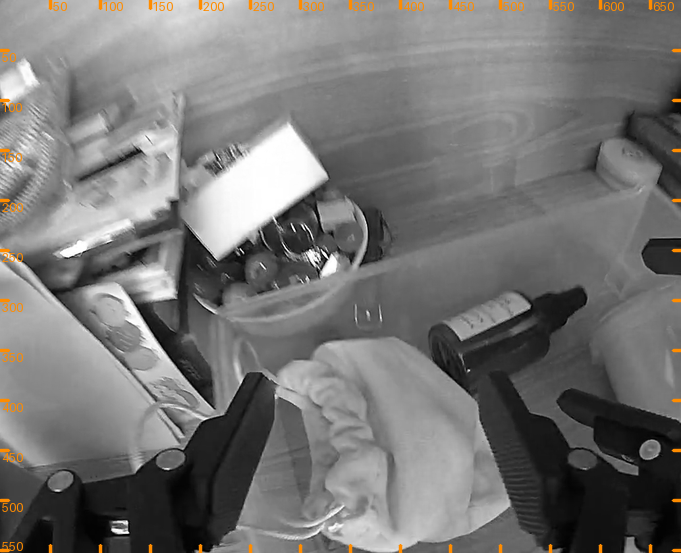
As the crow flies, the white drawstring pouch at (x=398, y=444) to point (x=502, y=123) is 10 inches.
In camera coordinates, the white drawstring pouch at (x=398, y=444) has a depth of 5 inches.
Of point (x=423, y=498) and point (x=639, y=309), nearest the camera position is point (x=423, y=498).
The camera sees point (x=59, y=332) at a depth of 6 inches.
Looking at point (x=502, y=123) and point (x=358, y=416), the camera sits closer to point (x=358, y=416).
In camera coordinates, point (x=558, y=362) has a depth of 8 inches.
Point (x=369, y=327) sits 8 inches from the camera.
